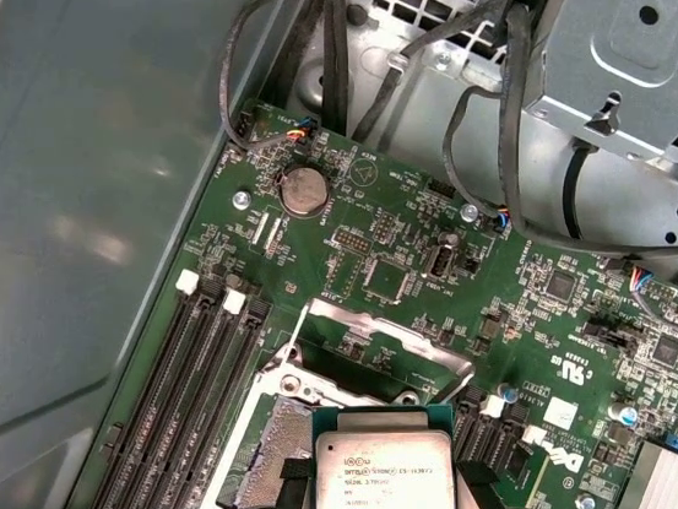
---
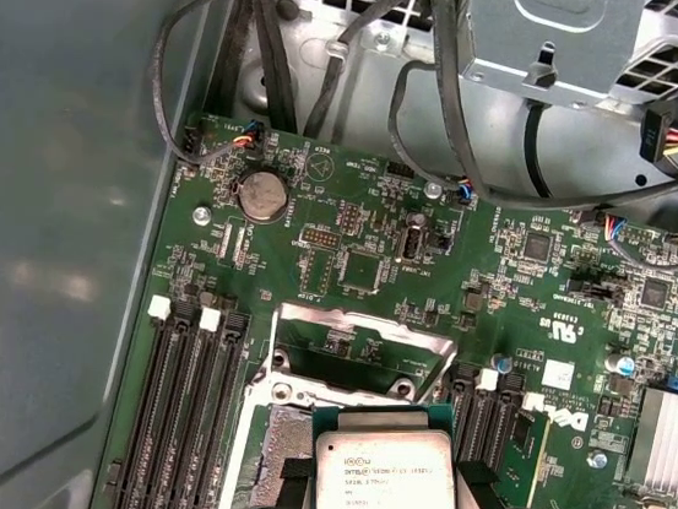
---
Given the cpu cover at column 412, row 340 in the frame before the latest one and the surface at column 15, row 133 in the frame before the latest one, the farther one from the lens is the cpu cover at column 412, row 340 in the frame before the latest one.
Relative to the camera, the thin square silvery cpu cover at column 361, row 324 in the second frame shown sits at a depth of 0.210 metres.
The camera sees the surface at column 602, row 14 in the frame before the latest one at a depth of 0.138 metres.
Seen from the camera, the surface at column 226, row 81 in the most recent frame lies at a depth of 0.231 metres.
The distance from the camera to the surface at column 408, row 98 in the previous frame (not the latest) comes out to 0.236 metres.
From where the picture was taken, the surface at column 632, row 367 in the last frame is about 0.204 metres away.
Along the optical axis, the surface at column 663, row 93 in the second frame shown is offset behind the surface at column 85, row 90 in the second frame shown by 0.083 metres.
